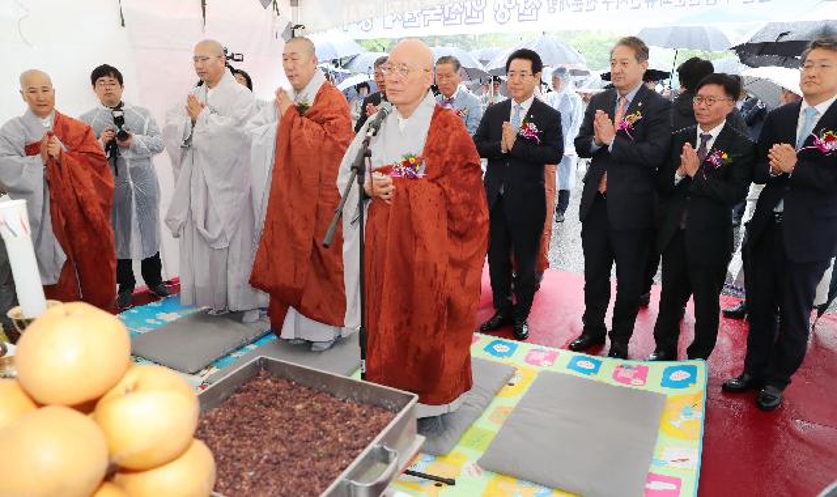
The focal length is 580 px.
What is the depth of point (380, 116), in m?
2.45
